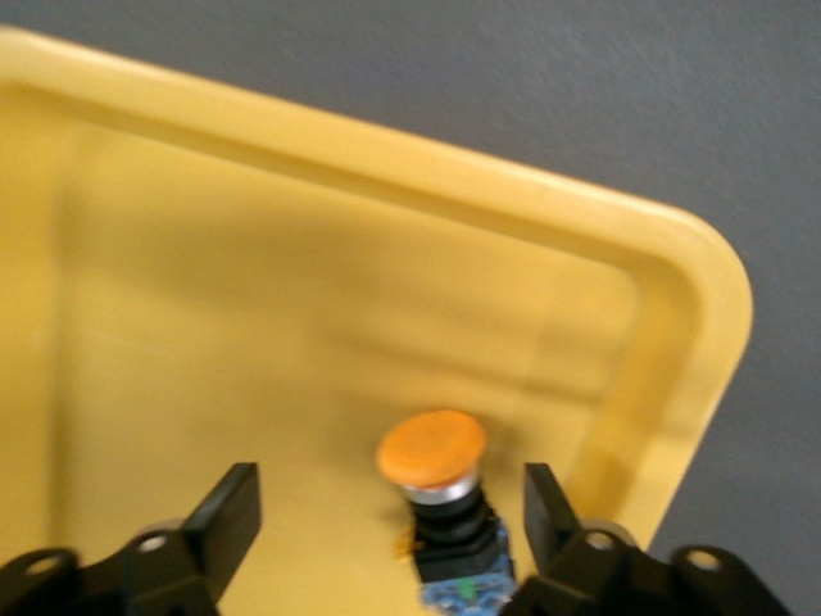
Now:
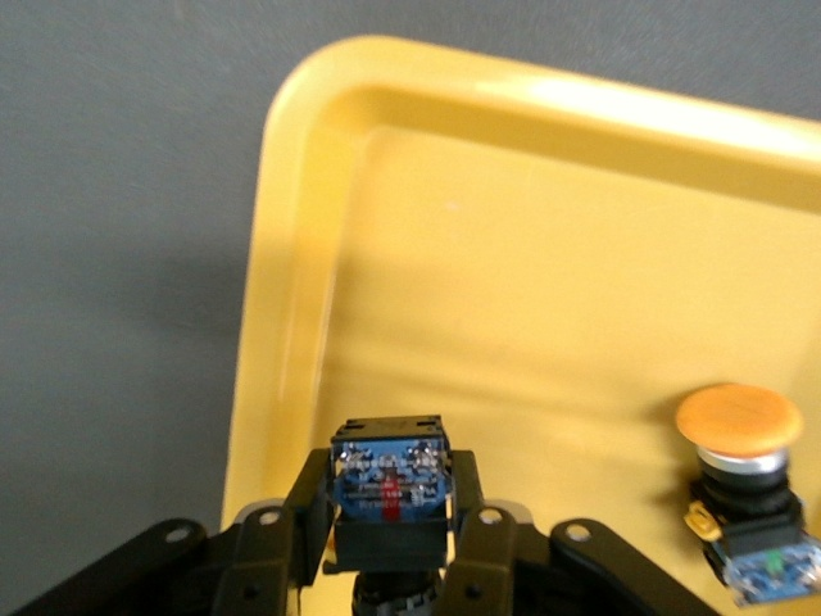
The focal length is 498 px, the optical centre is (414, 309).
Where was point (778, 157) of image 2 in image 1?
[439, 184]
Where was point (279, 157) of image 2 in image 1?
out of view
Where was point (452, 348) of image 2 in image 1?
[175, 356]
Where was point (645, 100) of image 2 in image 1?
[295, 116]
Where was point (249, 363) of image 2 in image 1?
out of view
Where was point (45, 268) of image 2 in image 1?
out of view
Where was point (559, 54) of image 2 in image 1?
[260, 57]
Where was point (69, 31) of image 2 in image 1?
out of view
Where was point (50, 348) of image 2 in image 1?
out of view
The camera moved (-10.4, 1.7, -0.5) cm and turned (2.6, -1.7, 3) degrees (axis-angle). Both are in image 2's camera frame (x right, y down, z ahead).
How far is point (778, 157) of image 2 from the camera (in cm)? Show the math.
Same point in image 1: (439, 184)
Lens distortion: small
With the camera's turn undone = (439, 184) rotated by (-2.6, 1.7, -3) degrees = (448, 206)
Disparity in x = 448 - 778 = -330 px
Pixels from centre = 448 - 414 = 34 px
Depth = (focal length * move right - pixels from centre * move ahead) / disparity = (498 * (-10.4) - 34 * (-0.5)) / (-330) = (-5179.2 - (-17)) / (-330) = -5162.2 / (-330) = 15.6 cm
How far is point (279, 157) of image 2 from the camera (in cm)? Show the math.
Same point in image 1: out of view, so can't triangulate
Estimated depth: about 16.4 cm
